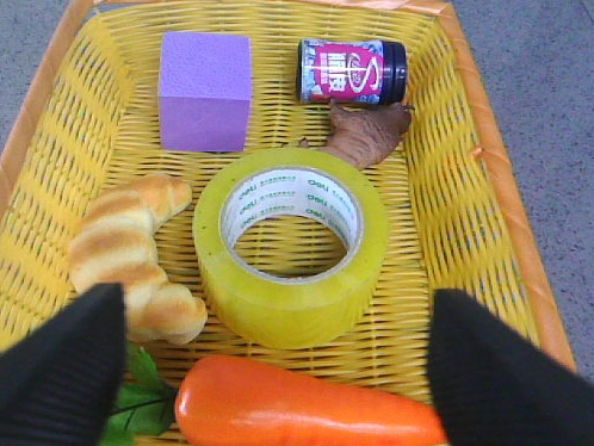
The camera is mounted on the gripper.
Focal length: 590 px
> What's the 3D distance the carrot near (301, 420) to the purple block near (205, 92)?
0.207 meters
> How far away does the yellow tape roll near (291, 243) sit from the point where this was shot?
0.387 meters
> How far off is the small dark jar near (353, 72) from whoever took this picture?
0.425 meters
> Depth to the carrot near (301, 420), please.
0.289 meters
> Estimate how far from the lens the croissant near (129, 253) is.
0.327 meters
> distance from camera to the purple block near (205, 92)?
0.375 meters
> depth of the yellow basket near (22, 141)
0.335 meters
